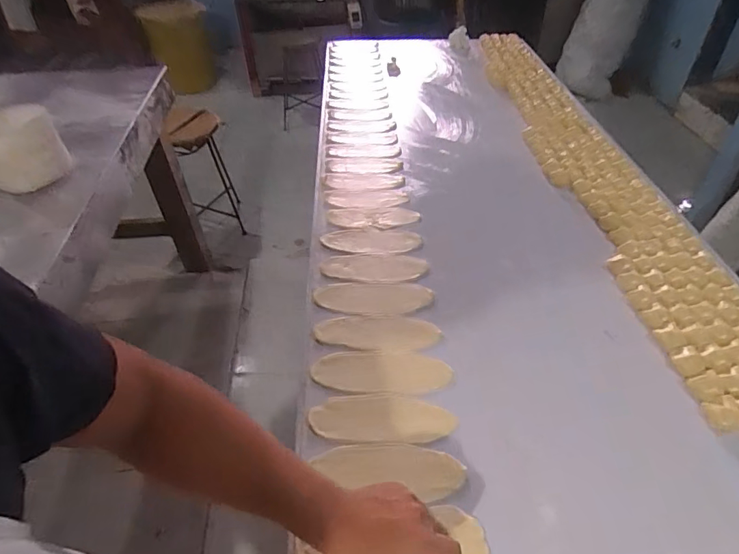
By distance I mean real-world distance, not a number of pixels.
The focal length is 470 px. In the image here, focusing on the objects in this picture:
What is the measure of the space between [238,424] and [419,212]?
70.1 cm

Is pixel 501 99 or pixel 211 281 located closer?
pixel 501 99

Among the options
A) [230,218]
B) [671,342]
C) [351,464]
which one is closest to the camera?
[351,464]

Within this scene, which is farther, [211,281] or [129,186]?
[211,281]

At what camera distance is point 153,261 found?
2.062m

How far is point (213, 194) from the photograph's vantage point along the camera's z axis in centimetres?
229.3

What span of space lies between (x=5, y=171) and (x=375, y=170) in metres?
0.860

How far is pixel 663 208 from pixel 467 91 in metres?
0.798

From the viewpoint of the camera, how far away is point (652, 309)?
0.790 m

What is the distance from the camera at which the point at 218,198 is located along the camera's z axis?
7.606 feet

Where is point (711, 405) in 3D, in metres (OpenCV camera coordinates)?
(0.485, 0.182, 0.670)

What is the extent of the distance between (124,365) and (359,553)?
0.261 meters

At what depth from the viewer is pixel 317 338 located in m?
0.763

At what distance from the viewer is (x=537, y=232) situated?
38.60 inches

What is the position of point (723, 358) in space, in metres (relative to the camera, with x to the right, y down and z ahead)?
(0.534, 0.122, 0.711)

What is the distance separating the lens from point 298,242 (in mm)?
2251

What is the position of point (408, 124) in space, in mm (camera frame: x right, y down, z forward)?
(112, -439, 1351)

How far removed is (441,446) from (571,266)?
1.528 ft

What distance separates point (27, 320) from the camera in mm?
286

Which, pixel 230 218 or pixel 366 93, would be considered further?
pixel 230 218

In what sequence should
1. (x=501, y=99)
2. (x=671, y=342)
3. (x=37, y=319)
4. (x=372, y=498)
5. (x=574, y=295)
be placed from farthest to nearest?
(x=501, y=99), (x=574, y=295), (x=671, y=342), (x=372, y=498), (x=37, y=319)

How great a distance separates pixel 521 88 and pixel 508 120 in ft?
0.757

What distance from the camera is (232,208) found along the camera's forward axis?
2.330 m
